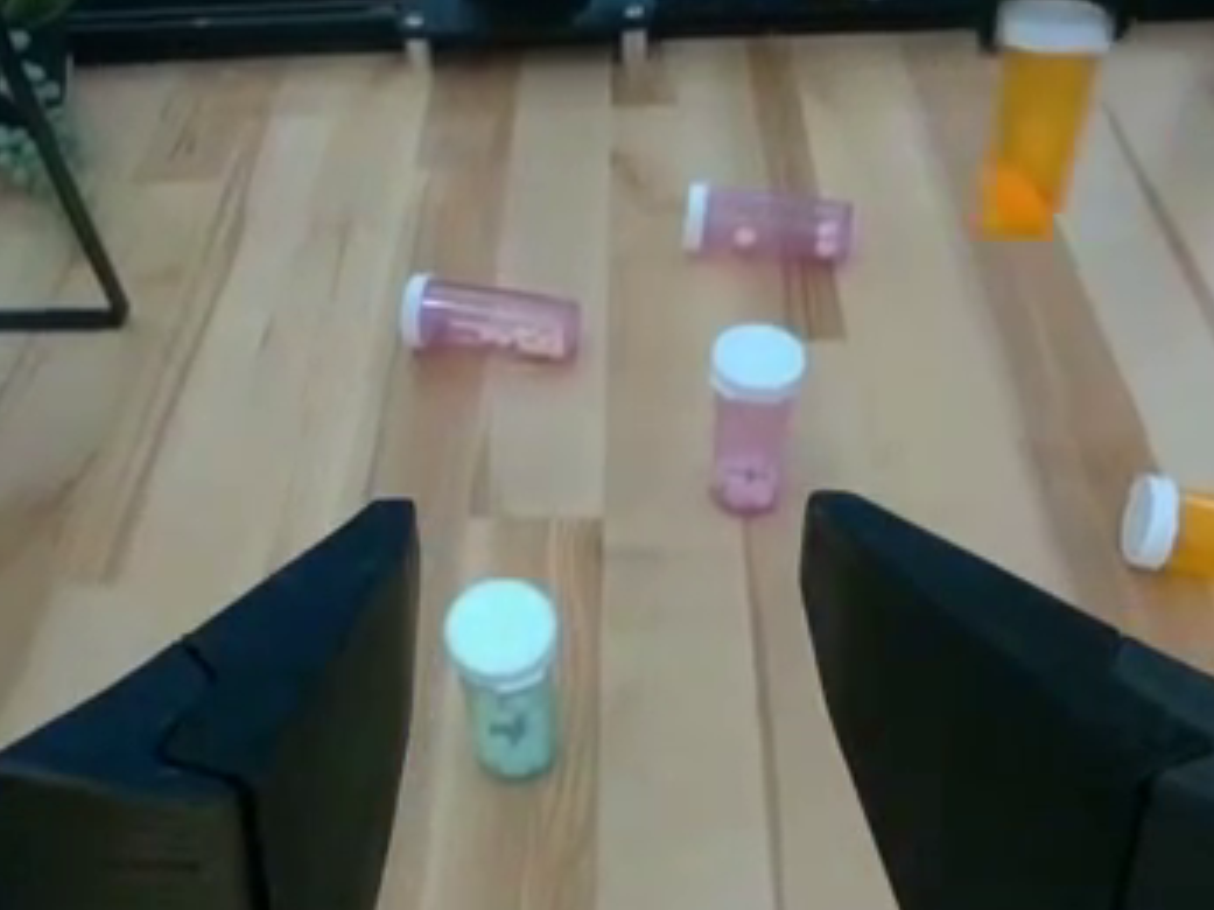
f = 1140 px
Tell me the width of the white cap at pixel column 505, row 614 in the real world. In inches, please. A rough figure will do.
1 in or so.
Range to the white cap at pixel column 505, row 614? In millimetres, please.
271 mm or so.
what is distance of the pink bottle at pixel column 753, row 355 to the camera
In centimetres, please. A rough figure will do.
I'd estimate 32 cm.
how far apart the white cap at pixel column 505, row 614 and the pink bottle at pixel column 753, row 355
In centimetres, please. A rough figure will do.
Roughly 11 cm in a straight line.
